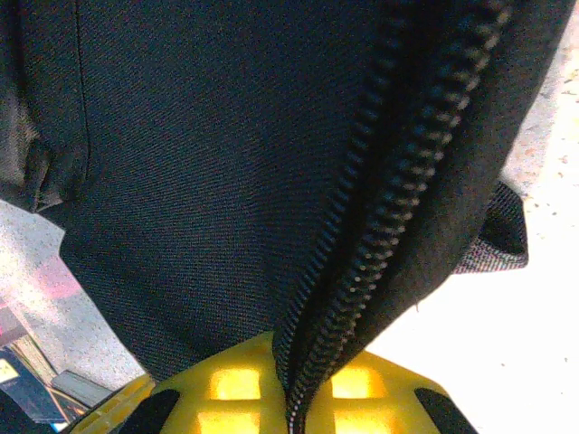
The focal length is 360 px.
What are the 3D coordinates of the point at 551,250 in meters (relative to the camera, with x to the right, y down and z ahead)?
(0.090, 0.011, 0.121)

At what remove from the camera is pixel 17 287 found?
1.253 feet

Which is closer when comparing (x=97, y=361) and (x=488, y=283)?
(x=488, y=283)

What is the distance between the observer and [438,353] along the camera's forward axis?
15.9cm

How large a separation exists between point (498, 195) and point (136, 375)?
329 mm

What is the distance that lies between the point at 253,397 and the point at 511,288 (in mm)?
110

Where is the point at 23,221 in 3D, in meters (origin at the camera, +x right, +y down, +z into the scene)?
(-0.237, 0.001, 0.311)

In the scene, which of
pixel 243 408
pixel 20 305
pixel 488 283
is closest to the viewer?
pixel 243 408

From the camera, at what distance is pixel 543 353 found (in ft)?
0.446

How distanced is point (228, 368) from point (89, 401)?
37.7 cm

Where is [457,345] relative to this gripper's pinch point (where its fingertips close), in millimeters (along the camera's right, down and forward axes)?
(71, 20, 60)

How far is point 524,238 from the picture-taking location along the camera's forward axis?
11.8 cm

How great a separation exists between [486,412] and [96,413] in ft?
0.611

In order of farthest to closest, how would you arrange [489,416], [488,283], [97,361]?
[97,361], [489,416], [488,283]

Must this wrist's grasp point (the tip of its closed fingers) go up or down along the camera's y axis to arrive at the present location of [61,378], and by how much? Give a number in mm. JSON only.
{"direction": "down", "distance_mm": 142}

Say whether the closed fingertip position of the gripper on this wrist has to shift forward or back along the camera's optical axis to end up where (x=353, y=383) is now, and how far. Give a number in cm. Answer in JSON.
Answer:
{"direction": "back", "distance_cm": 2.1}

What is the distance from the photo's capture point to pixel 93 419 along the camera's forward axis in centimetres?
17.0

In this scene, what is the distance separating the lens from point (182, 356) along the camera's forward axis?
14.8cm

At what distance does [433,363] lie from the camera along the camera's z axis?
16.2cm

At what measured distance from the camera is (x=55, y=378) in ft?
1.288

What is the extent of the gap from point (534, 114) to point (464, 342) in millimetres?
95

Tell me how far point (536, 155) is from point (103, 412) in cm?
21.6

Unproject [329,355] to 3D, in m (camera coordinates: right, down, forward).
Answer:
(0.008, 0.027, 0.070)

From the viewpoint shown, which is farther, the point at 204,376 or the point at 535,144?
the point at 535,144

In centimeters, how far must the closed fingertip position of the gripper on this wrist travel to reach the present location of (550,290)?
9.8

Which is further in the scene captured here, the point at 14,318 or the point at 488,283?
the point at 14,318

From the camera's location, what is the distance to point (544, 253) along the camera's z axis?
0.123m
